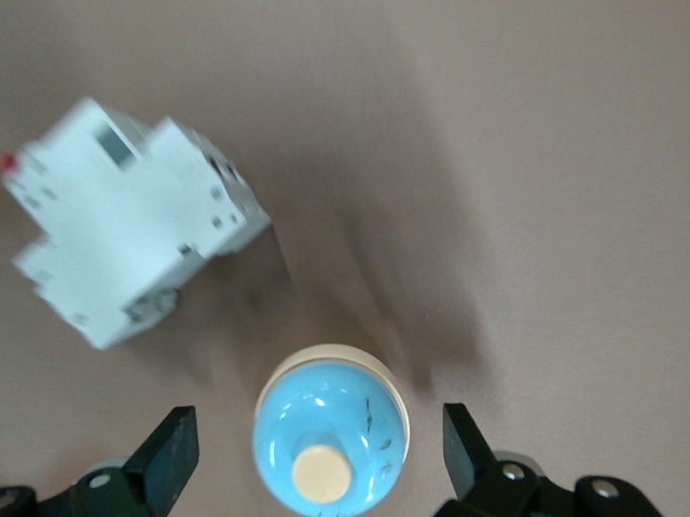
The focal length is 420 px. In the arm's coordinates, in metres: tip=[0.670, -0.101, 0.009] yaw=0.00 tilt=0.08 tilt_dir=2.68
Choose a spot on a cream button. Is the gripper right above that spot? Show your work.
Cream button: pixel (321, 476)
Spot straight below the gripper: (320, 411)
Error right in the image ≈ 0.004 m
Error up in the image ≈ -0.010 m
Image right, in the arm's axes = (cos(yaw), sin(yaw)) = (cos(0.00), sin(0.00)) = (1.000, 0.000)
Image up, in the arm's axes = (-sin(yaw), cos(yaw)) = (0.000, 1.000)
Move = error right × image right + error up × image up = 0.004 × (1.000, 0.000) + (-0.010) × (0.000, 1.000) = (0.004, -0.010) m
New position = tip + move = (0.670, -0.101) + (0.004, -0.010) = (0.674, -0.111) m
Distance to move = √(0.004² + (-0.010)²) = 0.011 m
Lined up (within 0.02 m)? 0.011 < 0.02, so yes
